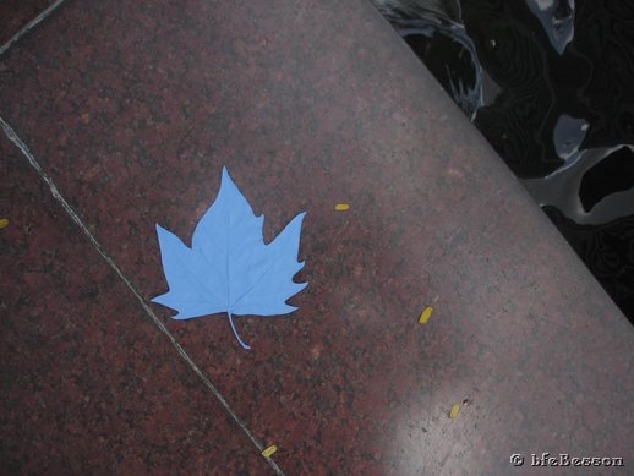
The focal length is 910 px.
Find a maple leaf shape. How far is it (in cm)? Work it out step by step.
Position in the image: (230, 263)
Edge pixels: (164, 273), (298, 251)
Span in pixels = √((298 - 164)² + (273 - 251)²) = 136 px
Actual span ≈ 13.0 cm
Depth = focal length × actual span / span in pixels = 910 × 13.0 / 136 = 87.0 cm
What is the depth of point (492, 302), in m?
0.91
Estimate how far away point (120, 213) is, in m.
0.89
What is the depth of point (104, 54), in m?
0.90
